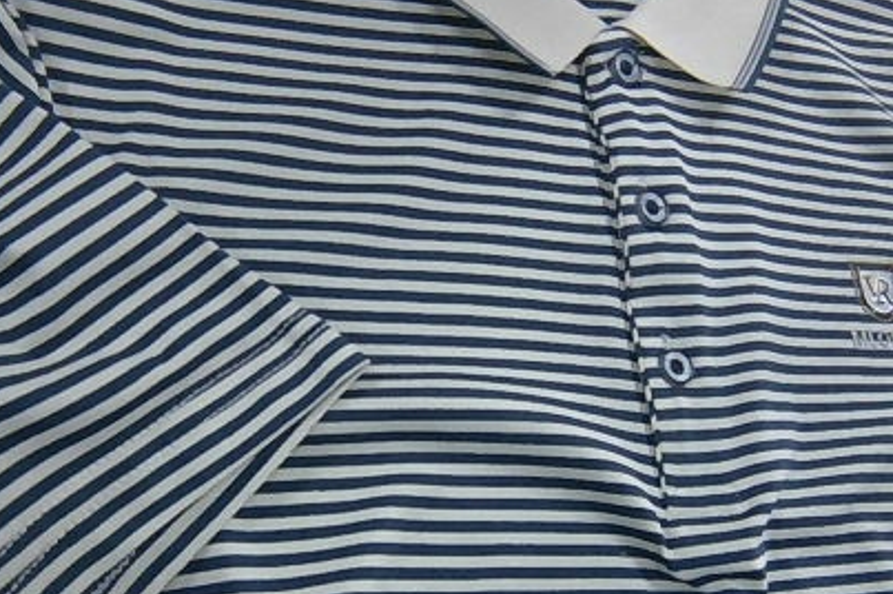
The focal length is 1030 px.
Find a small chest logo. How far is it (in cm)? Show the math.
Location: (880, 293)
Endpoints: (873, 267), (885, 321)
Size in the image = sqrt((885 - 873)^2 + (321 - 267)^2) = 55 px
True size: about 2.0 cm
Depth = focal length * true size / size in the image = 1030 * 2.0 / 55 = 37.5 cm
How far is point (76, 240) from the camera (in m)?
0.247
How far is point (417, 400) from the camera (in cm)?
27.3
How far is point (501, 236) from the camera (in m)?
0.301
